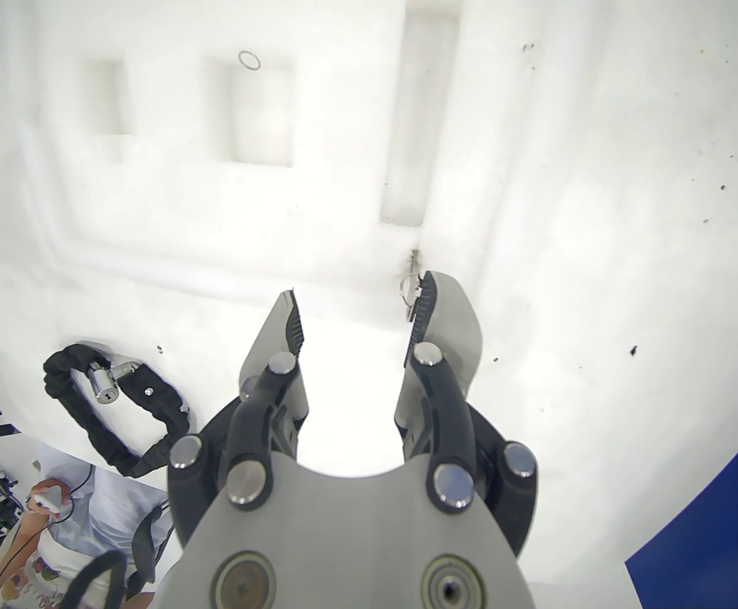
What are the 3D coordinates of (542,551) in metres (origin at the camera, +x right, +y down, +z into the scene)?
(0.213, 0.299, 0.290)

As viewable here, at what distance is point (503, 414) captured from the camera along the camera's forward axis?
0.726ft

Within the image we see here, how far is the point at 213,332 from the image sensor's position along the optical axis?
0.245 m

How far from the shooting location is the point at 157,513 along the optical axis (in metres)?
0.616

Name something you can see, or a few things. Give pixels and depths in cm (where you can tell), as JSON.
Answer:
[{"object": "tray", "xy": [173, 190], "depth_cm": 16.0}, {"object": "key", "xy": [409, 290]}]

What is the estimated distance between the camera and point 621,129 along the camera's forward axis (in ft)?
0.430

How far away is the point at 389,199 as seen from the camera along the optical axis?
14.6 cm

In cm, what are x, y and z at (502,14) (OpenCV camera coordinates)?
(6.4, -12.5, 11.2)

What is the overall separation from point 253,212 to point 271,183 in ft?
0.069

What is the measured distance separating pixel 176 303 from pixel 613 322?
0.337 metres

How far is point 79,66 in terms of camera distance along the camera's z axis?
14.0 centimetres

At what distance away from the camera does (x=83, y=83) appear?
5.67 inches

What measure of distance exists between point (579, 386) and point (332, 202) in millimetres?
221

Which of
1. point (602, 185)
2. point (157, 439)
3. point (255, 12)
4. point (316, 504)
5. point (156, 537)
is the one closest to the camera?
point (316, 504)

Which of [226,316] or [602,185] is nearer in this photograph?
[602,185]

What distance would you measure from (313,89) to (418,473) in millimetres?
158

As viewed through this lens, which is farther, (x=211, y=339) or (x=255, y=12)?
(x=211, y=339)

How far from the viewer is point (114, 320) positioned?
264mm
